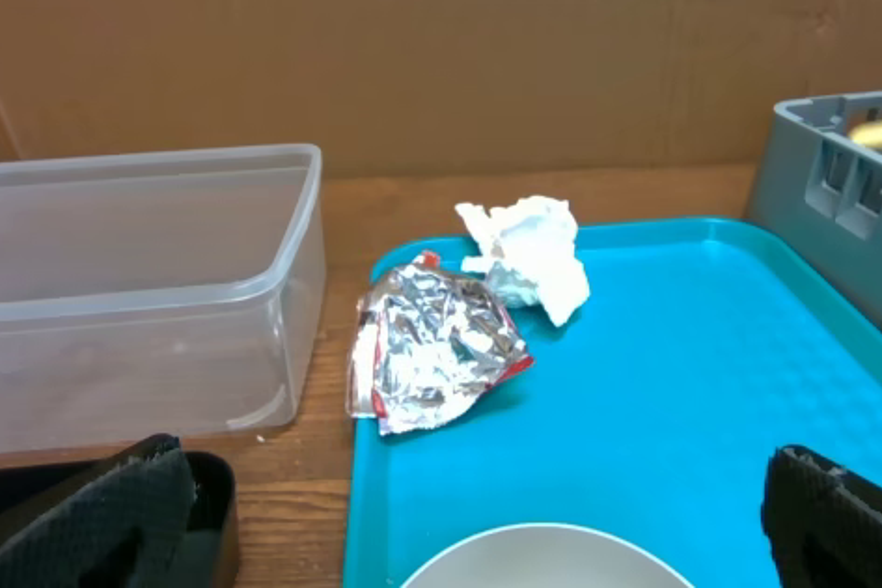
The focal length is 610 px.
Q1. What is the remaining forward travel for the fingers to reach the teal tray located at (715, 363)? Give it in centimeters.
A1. 22.3cm.

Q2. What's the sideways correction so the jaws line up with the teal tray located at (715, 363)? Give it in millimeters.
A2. 139mm to the right.

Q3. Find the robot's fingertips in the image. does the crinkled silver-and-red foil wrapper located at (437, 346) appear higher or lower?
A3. Higher.

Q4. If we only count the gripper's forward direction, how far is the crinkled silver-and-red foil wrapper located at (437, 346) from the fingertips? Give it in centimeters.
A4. 19.6cm.

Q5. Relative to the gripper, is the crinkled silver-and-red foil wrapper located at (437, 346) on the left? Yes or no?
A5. Yes.

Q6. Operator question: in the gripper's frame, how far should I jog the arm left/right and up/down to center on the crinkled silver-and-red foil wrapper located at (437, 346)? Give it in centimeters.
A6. 2.3cm to the left, 11.2cm down.

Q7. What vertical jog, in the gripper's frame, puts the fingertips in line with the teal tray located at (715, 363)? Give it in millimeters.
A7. 143mm down.

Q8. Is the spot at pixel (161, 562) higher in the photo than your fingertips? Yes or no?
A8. No.

